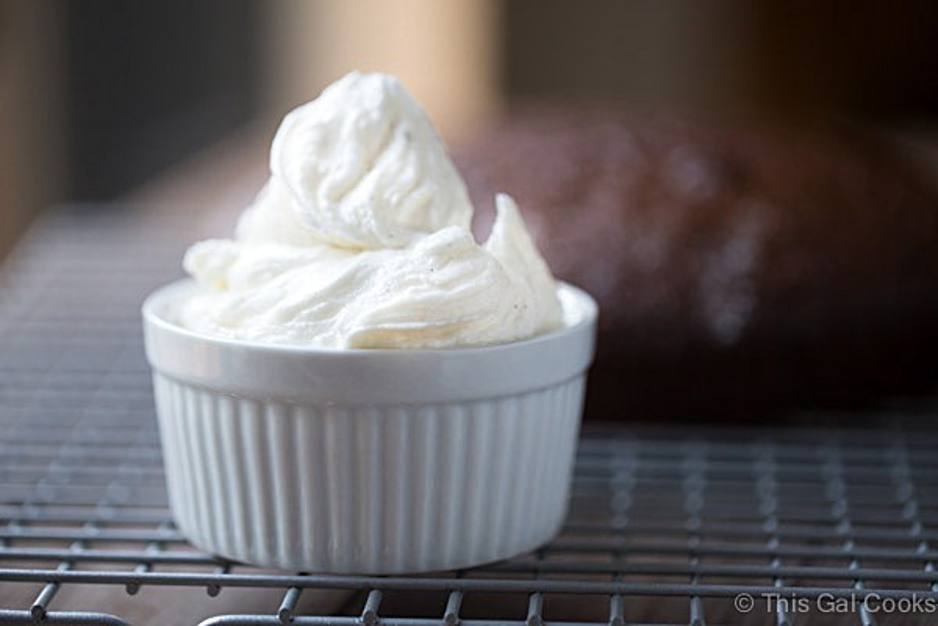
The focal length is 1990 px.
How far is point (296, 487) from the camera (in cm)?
38.9
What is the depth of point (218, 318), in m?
0.397
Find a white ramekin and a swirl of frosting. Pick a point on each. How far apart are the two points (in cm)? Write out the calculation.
White ramekin: at (368, 446), depth ≈ 38.5 cm
Swirl of frosting: at (369, 240), depth ≈ 39.4 cm
Difference in the image plane ≈ 4.0 cm
Depth difference = 39.4 - 38.5 = 0.9 cm
Straight-line distance = sqrt(difference in the image plane^2 + depth difference^2) = sqrt(4.0^2 + 0.9^2) = 4.1 cm
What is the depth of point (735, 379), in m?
0.509
